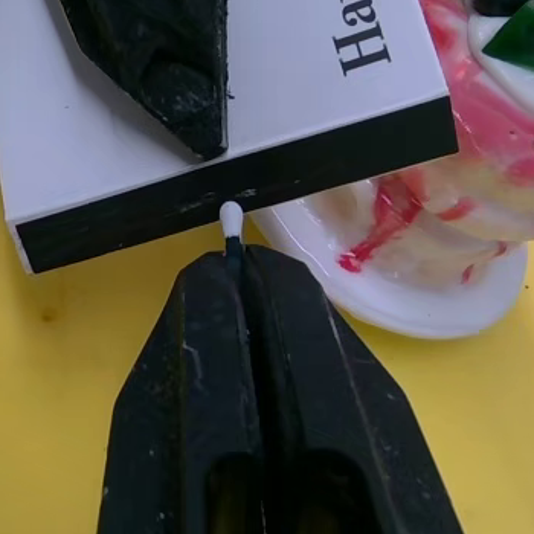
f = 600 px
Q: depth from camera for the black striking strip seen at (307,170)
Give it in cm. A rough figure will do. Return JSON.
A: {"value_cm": 11}
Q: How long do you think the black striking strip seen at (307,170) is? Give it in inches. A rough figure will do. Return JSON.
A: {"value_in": 3}
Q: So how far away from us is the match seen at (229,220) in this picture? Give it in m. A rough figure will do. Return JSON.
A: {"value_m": 0.11}
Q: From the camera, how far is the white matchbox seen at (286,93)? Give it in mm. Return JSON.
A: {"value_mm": 106}
